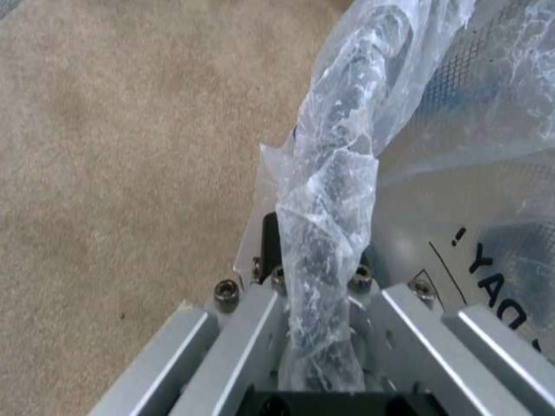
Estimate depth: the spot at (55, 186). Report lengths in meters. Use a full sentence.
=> The distance between the lens and the spot at (55, 186) is 0.368 meters.
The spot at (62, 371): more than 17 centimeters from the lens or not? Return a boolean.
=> true
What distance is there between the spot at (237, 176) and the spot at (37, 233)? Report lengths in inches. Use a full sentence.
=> The direct distance between the spot at (237, 176) and the spot at (37, 233) works out to 10.2 inches.
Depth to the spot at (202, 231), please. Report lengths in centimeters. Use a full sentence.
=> The distance between the lens and the spot at (202, 231) is 39.1 centimeters.
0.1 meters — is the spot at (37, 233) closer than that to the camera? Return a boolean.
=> false
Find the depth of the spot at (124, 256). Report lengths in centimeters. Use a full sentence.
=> The spot at (124, 256) has a depth from the camera of 35.7 centimeters.
